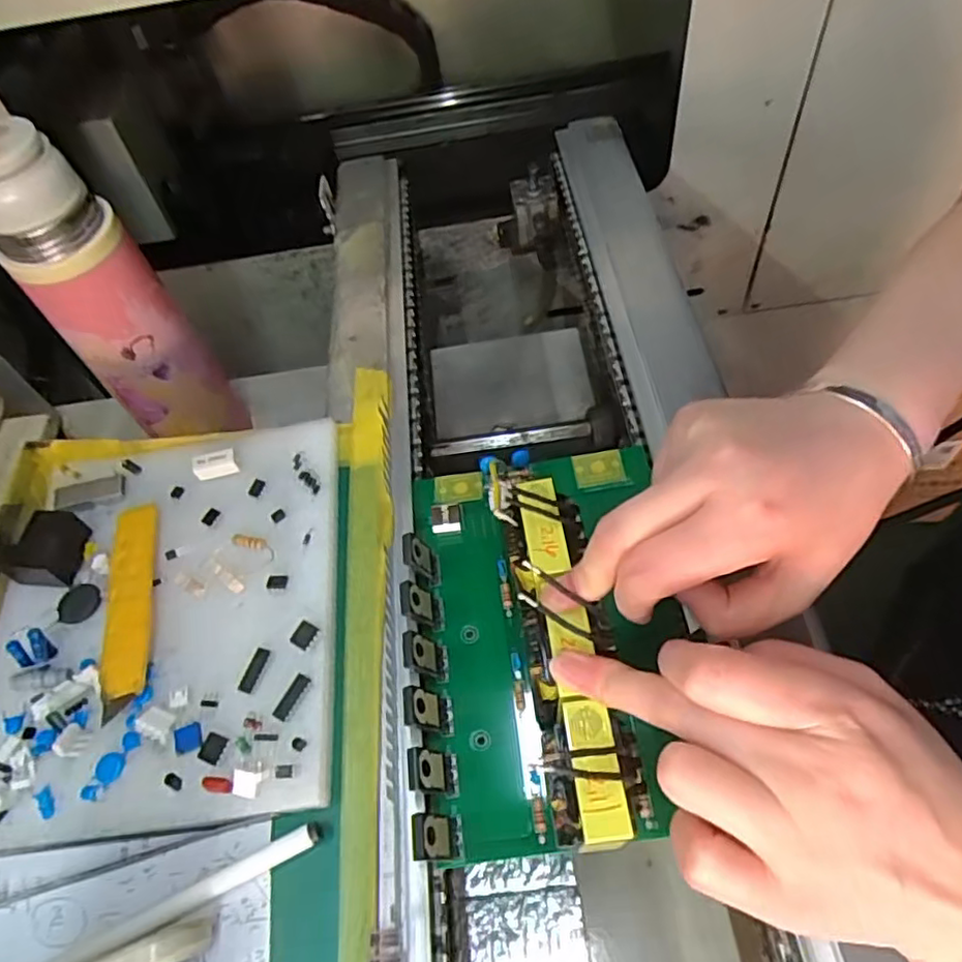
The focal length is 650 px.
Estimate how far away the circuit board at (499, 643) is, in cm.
27.4
